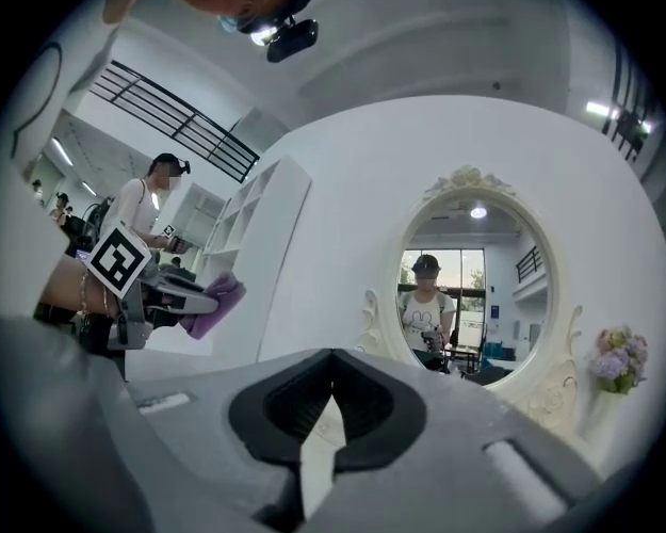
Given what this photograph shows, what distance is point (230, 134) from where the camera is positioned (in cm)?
245.5

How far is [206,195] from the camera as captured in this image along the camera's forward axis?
2301 mm

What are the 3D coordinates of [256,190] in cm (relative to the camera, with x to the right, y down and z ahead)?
(-53.0, -52.8, 99.3)

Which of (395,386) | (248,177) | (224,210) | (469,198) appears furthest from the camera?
(248,177)

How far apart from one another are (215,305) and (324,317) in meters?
0.433

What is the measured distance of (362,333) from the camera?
0.458 meters

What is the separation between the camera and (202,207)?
273.5 cm

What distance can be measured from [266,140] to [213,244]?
3976 mm

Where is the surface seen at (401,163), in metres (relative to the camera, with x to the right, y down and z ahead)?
(0.312, -0.474, 0.634)

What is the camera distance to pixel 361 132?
928 millimetres

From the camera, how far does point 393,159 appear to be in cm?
67.1

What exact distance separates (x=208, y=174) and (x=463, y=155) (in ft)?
11.079

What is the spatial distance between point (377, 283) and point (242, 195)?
55.35 inches

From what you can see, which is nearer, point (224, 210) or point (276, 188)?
point (276, 188)

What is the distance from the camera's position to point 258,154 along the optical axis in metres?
3.213

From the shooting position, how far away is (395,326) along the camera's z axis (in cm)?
40.7

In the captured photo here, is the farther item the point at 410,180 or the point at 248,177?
the point at 248,177

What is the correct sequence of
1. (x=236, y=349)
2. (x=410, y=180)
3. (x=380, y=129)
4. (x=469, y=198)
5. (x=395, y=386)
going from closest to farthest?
(x=395, y=386) < (x=469, y=198) < (x=410, y=180) < (x=236, y=349) < (x=380, y=129)

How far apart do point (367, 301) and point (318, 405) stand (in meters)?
0.418

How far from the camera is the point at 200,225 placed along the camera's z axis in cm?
325.4

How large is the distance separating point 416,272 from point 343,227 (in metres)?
0.365

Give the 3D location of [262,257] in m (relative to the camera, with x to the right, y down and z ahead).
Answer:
(-0.359, -0.047, 0.783)

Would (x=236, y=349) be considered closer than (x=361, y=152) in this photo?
Yes
